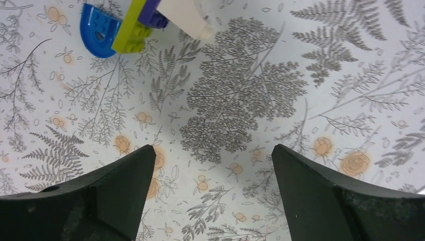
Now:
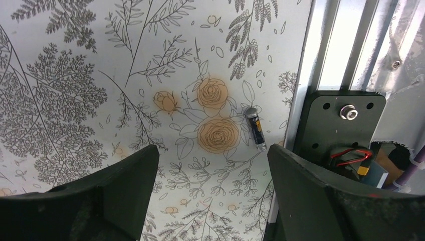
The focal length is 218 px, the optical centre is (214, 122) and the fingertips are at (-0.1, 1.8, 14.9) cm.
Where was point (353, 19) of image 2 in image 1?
out of view
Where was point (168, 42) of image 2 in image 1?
[363, 115]
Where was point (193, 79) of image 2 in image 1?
[353, 147]
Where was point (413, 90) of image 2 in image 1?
out of view
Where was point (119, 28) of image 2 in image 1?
[345, 86]
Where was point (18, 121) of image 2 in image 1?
[217, 86]
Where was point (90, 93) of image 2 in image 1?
[284, 106]
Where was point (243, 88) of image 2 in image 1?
[376, 174]
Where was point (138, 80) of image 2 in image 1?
[322, 121]
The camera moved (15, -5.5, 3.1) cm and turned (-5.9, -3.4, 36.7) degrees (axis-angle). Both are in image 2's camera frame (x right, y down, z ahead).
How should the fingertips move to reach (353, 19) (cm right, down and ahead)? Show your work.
Same point in image 1: out of view, so can't triangulate
Depth ≈ 16.3 cm
Right of the camera ≈ 10.5 cm
Down from the camera ≈ -7.9 cm
Offset = (right, down, depth) − fingertips = (10.5, -7.9, 16.3) − (-0.1, 1.8, 14.9) = (10.6, -9.7, 1.4) cm
If I closed now, would that point be between the fingertips? no
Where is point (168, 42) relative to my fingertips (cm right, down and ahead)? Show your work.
Same point in image 1: (363, 115)
Lens distortion: small
Without the rotation = (363, 115) rotated by (5.9, 3.4, -36.7) degrees = (343, -6)
Parallax in x = 343 − 168 = 175 px
Pixels from centre = 343 − 214 = 129 px
Depth = (focal length × move right − pixels from centre × move ahead) ÷ parallax = (218 × 15 − 129 × 3.1) ÷ 175 = (3270 − 399.9) ÷ 175 = 2870.1 ÷ 175 = 16.4 cm
Right of the camera = (x − centre x) × depth ÷ focal length = (168 − 214) × 16.4 ÷ 218 = -3.5 cm
Down from the camera = (y − centre y) × depth ÷ focal length = (42 − 122) × 16.4 ÷ 218 = -6.0 cm
Offset = (right, down, depth) − fingertips = (-3.5, -6.0, 16.4) − (-0.1, 1.8, 14.9) = (-3.4, -7.8, 1.5) cm
If I closed now, would that point be between the fingertips? no
